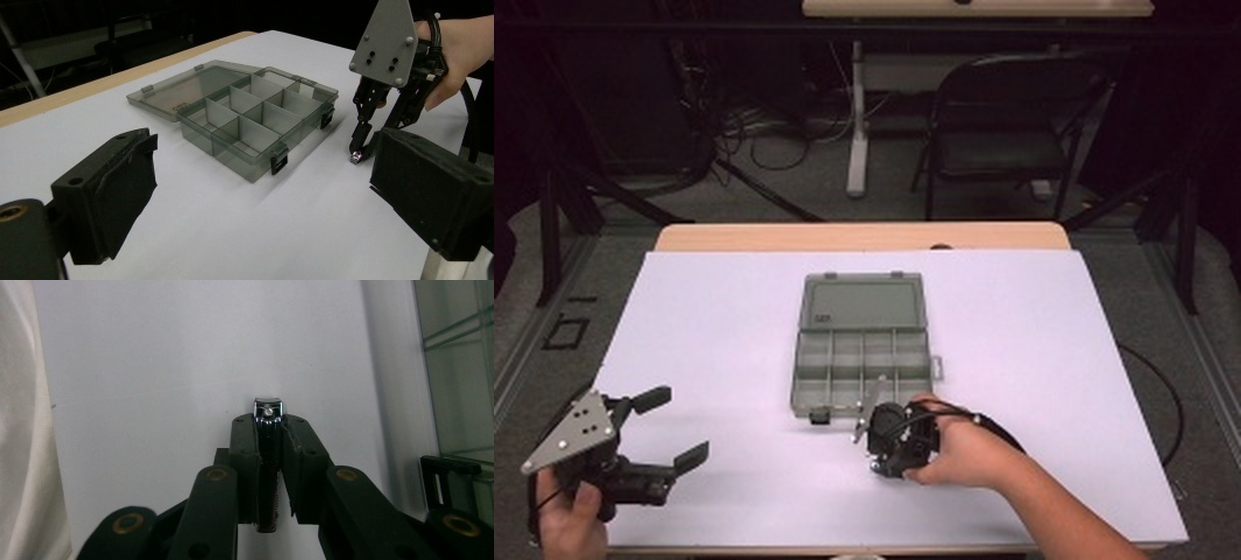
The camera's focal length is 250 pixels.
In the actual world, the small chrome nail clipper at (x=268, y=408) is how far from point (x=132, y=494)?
About 7.4 cm
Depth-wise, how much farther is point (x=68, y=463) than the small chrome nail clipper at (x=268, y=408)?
About 2.6 cm
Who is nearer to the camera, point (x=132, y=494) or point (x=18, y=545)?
Point (x=132, y=494)
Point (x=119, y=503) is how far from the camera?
About 11.4 cm
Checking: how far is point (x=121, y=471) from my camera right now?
About 11.4 cm
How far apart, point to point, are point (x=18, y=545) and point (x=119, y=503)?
About 9.9 cm
